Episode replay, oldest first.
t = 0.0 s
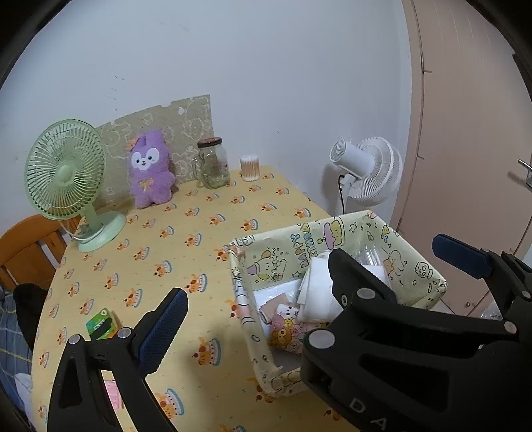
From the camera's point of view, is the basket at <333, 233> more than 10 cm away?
Yes.
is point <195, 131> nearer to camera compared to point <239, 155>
Yes.
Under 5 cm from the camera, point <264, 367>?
No.
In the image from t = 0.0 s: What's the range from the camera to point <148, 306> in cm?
26.0 cm.
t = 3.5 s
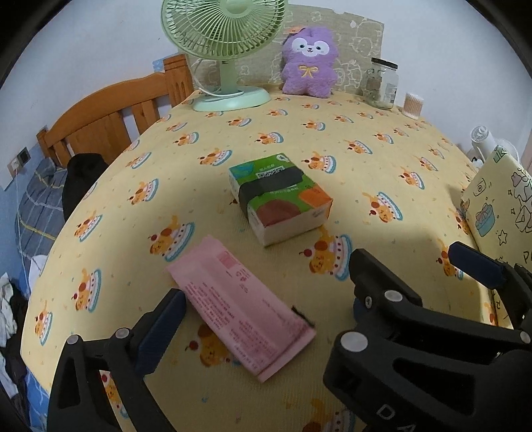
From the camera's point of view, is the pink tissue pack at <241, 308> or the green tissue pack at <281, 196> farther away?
The green tissue pack.
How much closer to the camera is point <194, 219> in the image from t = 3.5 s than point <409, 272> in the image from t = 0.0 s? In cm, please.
3.6 cm.
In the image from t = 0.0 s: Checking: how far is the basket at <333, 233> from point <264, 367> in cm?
18.2 cm.
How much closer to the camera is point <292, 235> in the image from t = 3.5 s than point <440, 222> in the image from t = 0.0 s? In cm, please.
70.7 cm.
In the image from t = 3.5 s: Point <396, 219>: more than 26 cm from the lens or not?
No.
